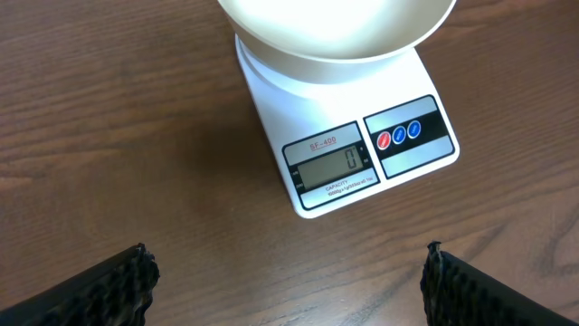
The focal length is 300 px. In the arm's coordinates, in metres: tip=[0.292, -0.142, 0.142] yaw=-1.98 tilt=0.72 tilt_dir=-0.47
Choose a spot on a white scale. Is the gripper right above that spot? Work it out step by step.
White scale: pixel (360, 134)
Where the gripper would land: (280, 252)
Offset right in the image ≈ 0.064 m
Offset up in the image ≈ 0.095 m
Image right, in the arm's axes = (cos(yaw), sin(yaw)) = (cos(-1.98), sin(-1.98)) = (-0.398, -0.917)
Image up, in the arm's axes = (-sin(yaw), cos(yaw)) = (0.917, -0.398)
Move = offset right × image right + offset up × image up = 0.064 × (-0.398, -0.917) + 0.095 × (0.917, -0.398) = (0.062, -0.096) m
Target = tip + move = (0.292, -0.142) + (0.062, -0.096) = (0.354, -0.238) m
Length of the move = √(0.062² + (-0.096)²) = 0.114 m
Lined up (within 0.02 m)? 0.114 ≥ 0.02, so no
